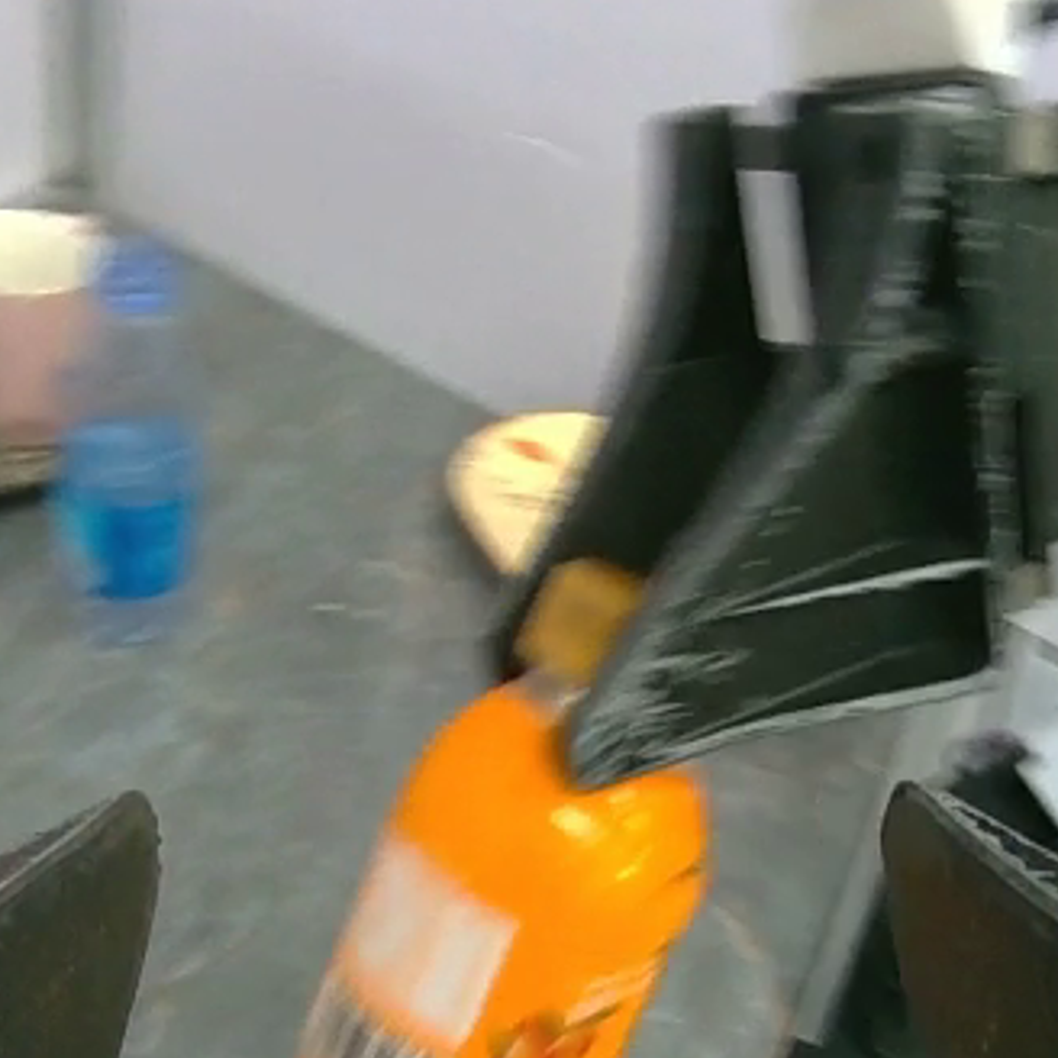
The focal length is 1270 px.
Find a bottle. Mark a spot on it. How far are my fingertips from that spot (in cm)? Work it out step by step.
Where the fingertips would meet: pixel (517, 811), depth ≈ 14.9 cm
Bottle: pixel (524, 908), depth ≈ 22.5 cm
Ahead = object depth - fingertip depth = 22.5 - 14.9 = 7.6 cm
Right of the fingertips ≈ 0.0 cm
Down from the fingertips ≈ 2.7 cm
Total distance = √(ahead² + right² + down²) = √(7.6² + 0.0² + 2.7²) = 8.1 cm
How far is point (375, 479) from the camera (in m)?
0.80
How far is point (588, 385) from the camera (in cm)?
89.6
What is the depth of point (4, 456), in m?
0.71
